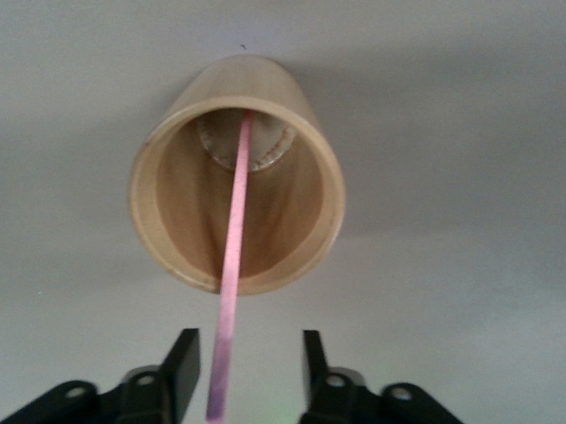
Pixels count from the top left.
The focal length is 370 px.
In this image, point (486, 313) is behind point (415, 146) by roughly nine centimetres.
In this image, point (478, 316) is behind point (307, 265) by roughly twenty centimetres.
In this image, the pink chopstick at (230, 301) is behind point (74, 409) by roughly four centimetres.
